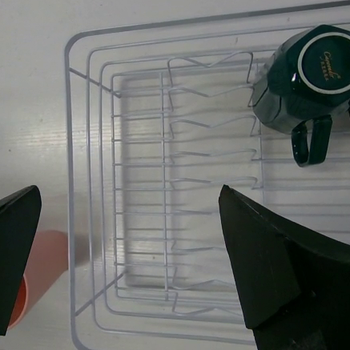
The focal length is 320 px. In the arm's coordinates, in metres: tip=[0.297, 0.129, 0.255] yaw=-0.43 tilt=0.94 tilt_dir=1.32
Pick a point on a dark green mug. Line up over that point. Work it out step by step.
Dark green mug: pixel (313, 74)
Where the gripper would land: (184, 179)
Offset right in the image ≈ 0.112 m
Offset up in the image ≈ 0.084 m
Image right, in the arm's axes = (cos(yaw), sin(yaw)) = (cos(-0.43), sin(-0.43)) = (0.909, -0.417)
Image up, in the arm's axes = (-sin(yaw), cos(yaw)) = (0.417, 0.909)
Move = offset right · image right + offset up · image up = 0.112 · (0.909, -0.417) + 0.084 · (0.417, 0.909) = (0.137, 0.030) m
Goal = tip + move = (0.297, 0.129) + (0.137, 0.030) = (0.434, 0.159) m
Distance to move = √(0.137² + 0.030²) = 0.140 m
Already lined up (within 0.02 m)? 0.140 ≥ 0.02, so no
